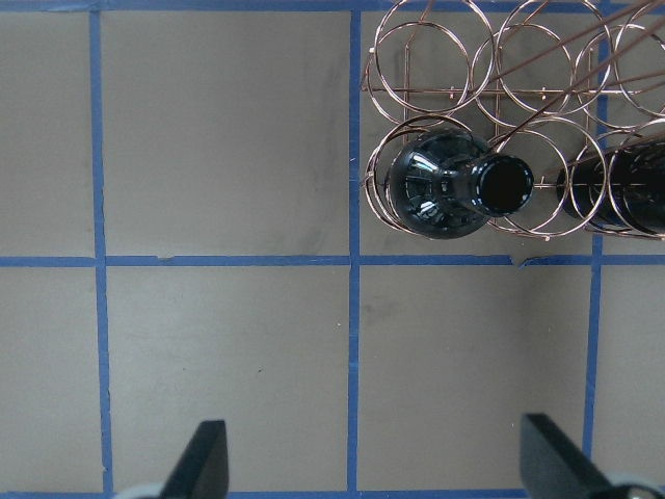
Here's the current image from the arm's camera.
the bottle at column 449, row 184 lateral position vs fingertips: Right: 5cm.
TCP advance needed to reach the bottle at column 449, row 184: 11cm.
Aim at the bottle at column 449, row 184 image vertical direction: Up.
